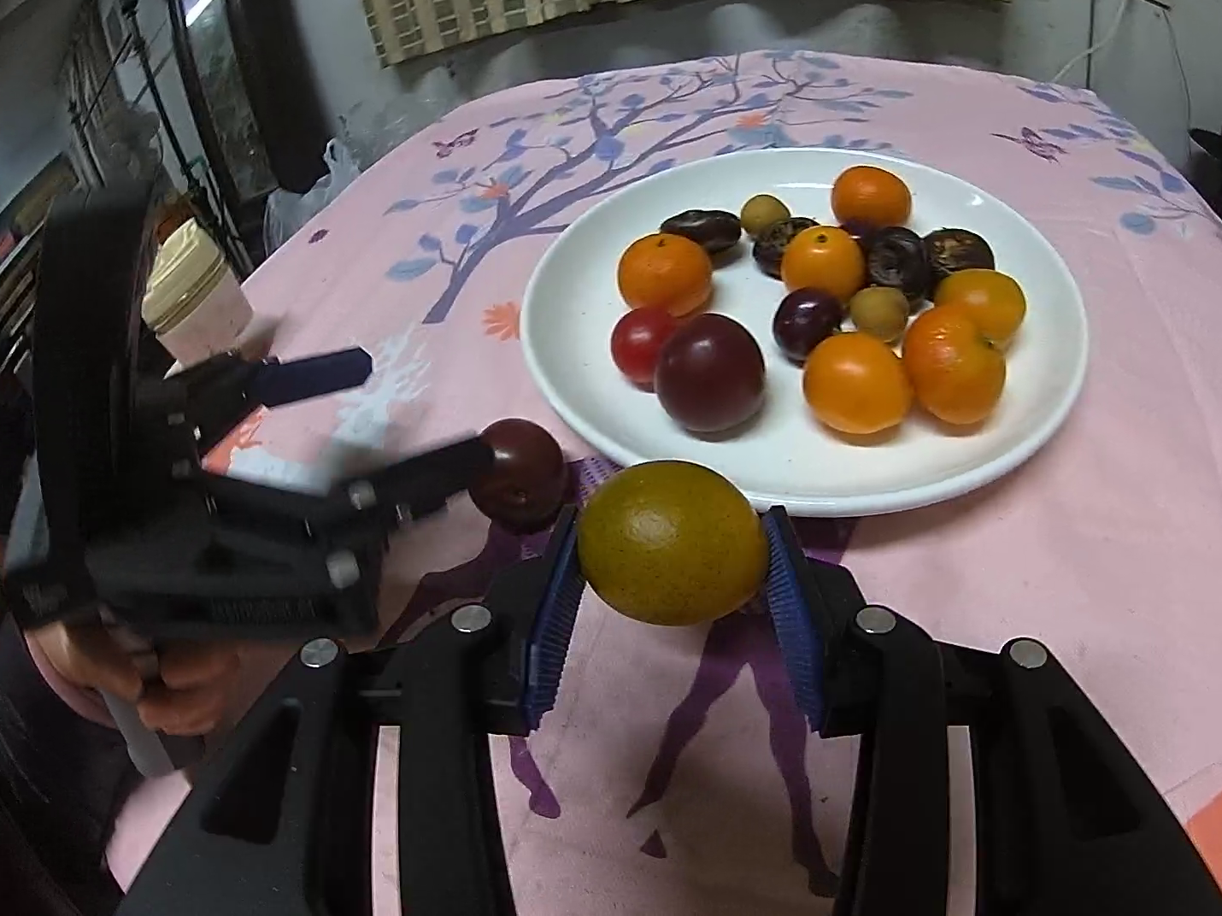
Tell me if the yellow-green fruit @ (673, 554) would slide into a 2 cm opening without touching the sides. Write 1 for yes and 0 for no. 0
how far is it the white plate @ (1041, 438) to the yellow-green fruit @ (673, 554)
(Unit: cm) I get 12.2 cm.
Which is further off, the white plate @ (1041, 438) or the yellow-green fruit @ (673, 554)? the white plate
